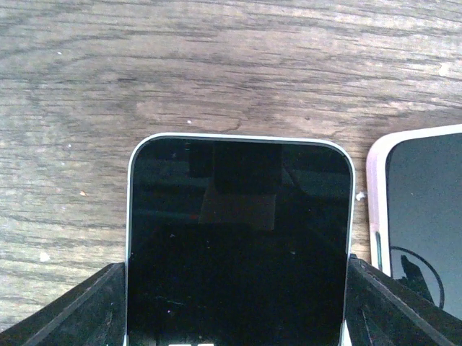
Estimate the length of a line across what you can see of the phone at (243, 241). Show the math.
Actual size ≈ 7.0 cm
Edges: (127, 238), (349, 245)
Size in pixels = √((349 - 127)² + (245 - 238)²) = 222 px
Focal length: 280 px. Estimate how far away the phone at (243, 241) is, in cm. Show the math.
Distance from the camera = focal length · actual size / size in pixels = 280 · 7.0 / 222 = 8.8 cm
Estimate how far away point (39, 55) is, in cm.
12.1
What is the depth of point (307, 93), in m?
0.129
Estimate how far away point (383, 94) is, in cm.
13.1
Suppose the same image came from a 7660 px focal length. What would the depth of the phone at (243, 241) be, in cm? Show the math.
Distance from the camera = focal length · actual size / size in pixels = 7660 · 7.0 / 222 = 241.5 cm
